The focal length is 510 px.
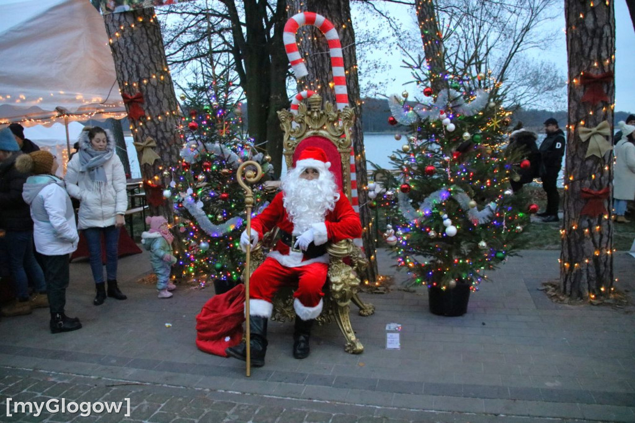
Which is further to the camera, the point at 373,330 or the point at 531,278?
the point at 531,278

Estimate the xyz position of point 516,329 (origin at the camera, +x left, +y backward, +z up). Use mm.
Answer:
(-1901, -4891, -1124)

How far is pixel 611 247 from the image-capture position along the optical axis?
538cm

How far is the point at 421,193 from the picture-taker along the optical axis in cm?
520

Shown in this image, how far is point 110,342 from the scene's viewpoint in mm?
4898

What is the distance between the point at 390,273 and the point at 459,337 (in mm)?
2431

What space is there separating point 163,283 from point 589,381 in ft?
15.2

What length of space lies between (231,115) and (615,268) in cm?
527

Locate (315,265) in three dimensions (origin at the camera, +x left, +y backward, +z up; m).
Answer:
(0.01, -4.48, -0.48)

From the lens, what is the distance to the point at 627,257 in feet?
23.7

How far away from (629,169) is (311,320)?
728 centimetres

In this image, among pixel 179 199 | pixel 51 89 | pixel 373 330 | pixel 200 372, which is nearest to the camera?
pixel 200 372

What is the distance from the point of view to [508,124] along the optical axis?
515 centimetres

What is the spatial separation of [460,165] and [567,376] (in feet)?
6.90

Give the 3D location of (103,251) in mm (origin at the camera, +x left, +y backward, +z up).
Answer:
(3206, -7652, -599)

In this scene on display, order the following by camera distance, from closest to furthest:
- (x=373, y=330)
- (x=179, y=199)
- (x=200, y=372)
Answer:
(x=200, y=372) → (x=373, y=330) → (x=179, y=199)

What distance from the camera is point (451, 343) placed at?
4.61 m

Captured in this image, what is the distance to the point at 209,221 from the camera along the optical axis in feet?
19.1

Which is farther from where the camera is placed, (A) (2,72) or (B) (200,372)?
(A) (2,72)

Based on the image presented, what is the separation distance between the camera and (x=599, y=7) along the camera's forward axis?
5.11 m

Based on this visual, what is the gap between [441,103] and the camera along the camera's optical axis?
200 inches

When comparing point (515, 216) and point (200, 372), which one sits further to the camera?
point (515, 216)

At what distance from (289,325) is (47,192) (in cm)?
268
